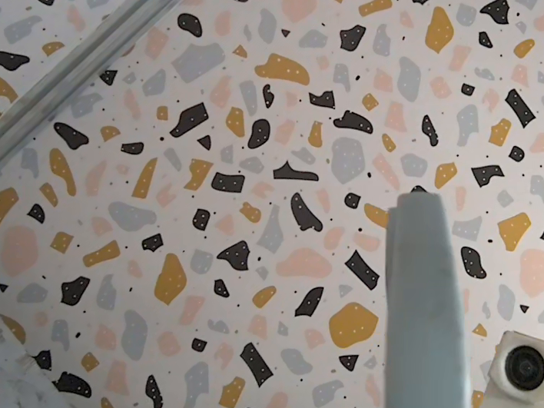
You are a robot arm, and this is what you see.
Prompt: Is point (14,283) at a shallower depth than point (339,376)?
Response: No.

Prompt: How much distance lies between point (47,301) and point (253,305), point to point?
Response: 27.4 cm.

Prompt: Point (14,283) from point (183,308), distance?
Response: 22.8 cm.

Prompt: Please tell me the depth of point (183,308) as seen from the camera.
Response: 76.0 cm.

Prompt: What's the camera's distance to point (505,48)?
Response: 70.4 cm.

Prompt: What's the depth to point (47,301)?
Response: 80.4 cm.

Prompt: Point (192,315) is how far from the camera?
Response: 75.6 cm.

